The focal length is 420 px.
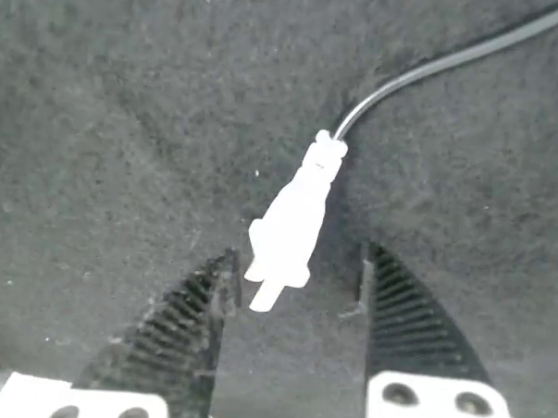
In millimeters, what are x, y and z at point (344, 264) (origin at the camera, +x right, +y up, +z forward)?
(21, -18, 132)

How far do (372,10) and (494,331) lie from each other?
11.1 cm

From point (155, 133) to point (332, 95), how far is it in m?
0.048

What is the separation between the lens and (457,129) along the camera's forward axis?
0.102m

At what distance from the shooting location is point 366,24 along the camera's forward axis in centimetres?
9.1

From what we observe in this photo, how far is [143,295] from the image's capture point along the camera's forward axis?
0.499 ft

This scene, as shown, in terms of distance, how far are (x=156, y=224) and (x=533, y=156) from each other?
106 millimetres

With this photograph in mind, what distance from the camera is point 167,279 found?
0.478 feet

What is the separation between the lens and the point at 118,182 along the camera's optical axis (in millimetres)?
124

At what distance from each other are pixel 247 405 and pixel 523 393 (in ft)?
0.365

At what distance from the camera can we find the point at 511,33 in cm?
8.9

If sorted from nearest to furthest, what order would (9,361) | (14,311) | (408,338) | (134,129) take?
(408,338)
(134,129)
(14,311)
(9,361)

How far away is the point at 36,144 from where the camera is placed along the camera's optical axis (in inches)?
4.71

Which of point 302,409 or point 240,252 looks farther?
point 302,409

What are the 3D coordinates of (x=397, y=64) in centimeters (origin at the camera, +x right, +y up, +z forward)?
(2.7, 3.3, 9.5)

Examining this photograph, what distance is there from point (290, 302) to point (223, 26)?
0.091 m

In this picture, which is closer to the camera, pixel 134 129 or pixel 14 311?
pixel 134 129

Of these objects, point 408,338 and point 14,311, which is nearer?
point 408,338

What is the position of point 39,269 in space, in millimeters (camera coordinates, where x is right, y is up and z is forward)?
(-86, -22, 152)

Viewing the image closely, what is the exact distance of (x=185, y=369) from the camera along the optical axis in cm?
8.6

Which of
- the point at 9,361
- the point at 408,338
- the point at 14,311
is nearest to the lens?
the point at 408,338

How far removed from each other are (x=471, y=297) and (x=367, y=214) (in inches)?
1.82

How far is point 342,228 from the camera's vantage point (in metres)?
0.124
